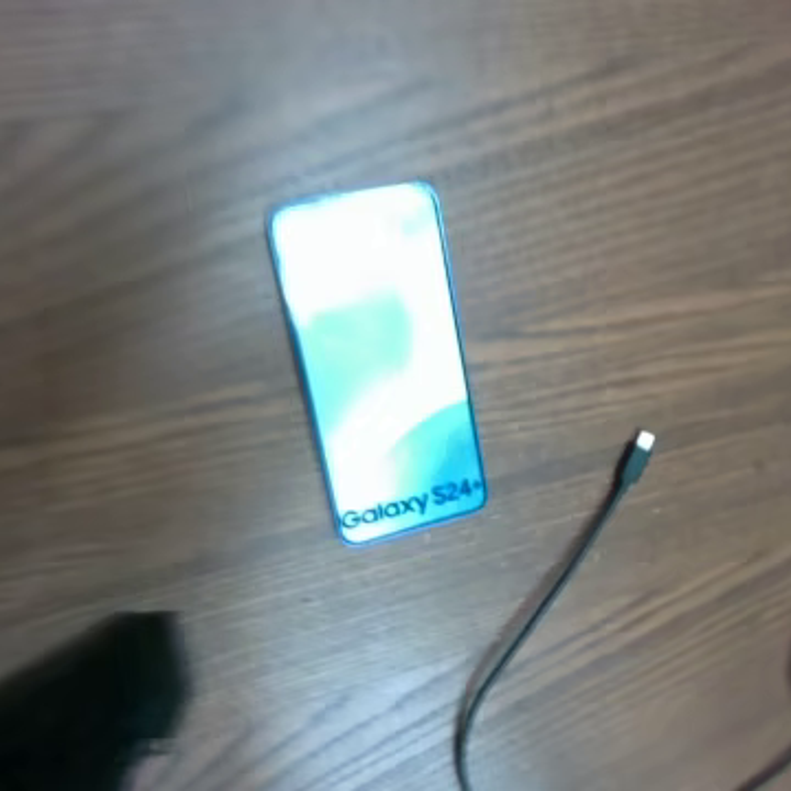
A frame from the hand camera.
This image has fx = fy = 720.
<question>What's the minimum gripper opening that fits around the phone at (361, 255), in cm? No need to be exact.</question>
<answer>I'd estimate 8 cm.</answer>
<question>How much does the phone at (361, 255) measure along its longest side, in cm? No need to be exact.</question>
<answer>close to 16 cm</answer>
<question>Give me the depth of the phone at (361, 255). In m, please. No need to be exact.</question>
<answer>That's 0.32 m.</answer>
